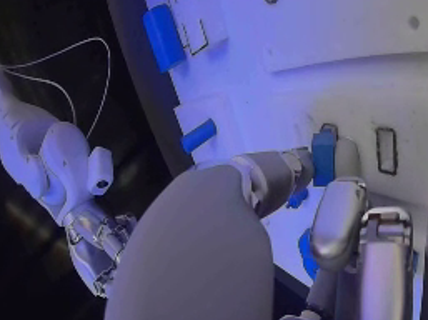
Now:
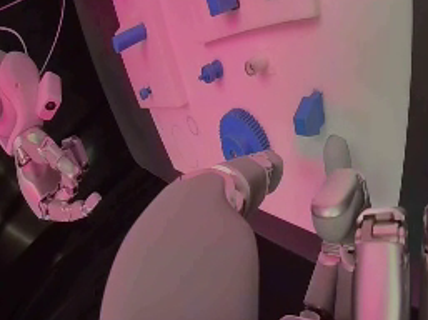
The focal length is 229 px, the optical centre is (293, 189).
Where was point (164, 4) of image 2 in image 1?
[237, 109]
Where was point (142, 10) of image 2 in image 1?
[209, 105]
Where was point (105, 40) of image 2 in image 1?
[159, 102]
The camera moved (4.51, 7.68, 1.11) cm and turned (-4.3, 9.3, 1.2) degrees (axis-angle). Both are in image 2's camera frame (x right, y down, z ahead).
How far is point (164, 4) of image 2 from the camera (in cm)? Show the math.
In image 1: (237, 109)
Lens distortion: too large to triangulate
Depth by eye ≈ 18.3 cm
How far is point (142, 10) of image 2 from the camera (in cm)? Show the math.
In image 1: (209, 105)
Lens distortion: too large to triangulate
Depth by eye ≈ 19.4 cm
